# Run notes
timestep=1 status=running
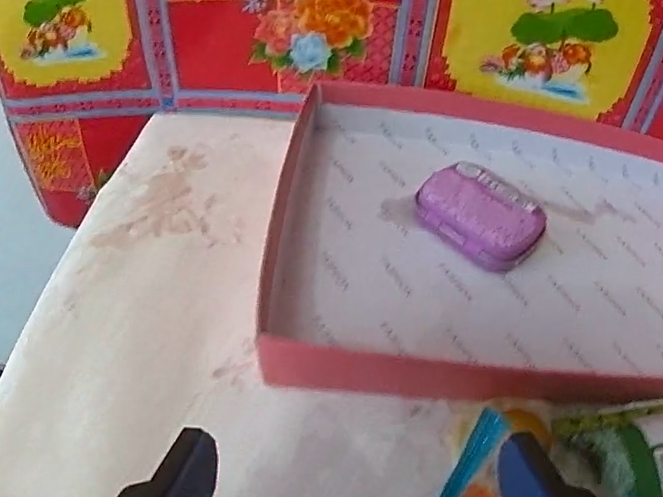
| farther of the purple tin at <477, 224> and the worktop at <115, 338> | purple tin |
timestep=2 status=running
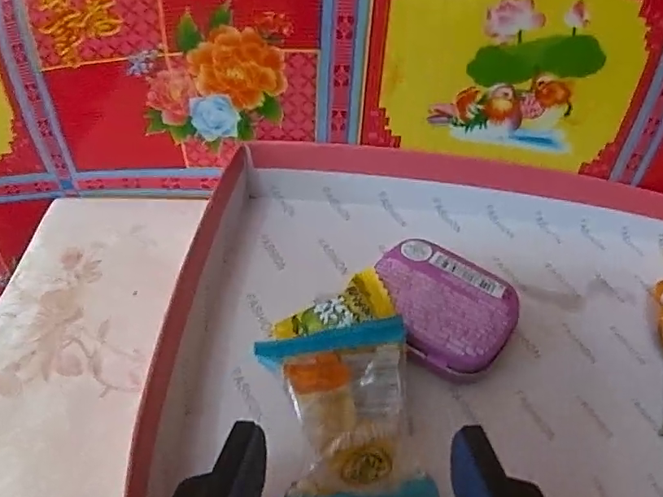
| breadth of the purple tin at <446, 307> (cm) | 5 |
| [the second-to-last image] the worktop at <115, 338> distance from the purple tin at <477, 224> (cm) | 16 |
